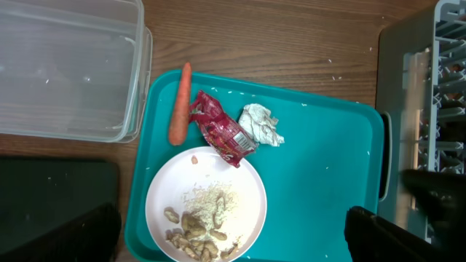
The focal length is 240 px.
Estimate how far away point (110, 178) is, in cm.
35.7
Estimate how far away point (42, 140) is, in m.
0.353
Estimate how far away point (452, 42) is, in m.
0.421
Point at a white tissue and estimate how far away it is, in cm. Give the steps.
Position in the image: (256, 122)
Edges: (244, 106), (279, 145)
Apparent size = √((279 - 244)² + (145 - 106)²) = 52 px
Physical size ≈ 8.0 cm
Distance = focal length × physical size / apparent size = 240 × 8.0 / 52 = 36.9 cm
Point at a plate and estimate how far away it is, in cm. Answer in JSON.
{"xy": [182, 175], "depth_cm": 37.5}
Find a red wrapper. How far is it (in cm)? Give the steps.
Position in the image: (226, 135)
Edges: (194, 101), (244, 156)
Apparent size = √((244 - 194)² + (156 - 101)²) = 74 px
Physical size ≈ 11.7 cm
Distance = focal length × physical size / apparent size = 240 × 11.7 / 74 = 37.9 cm
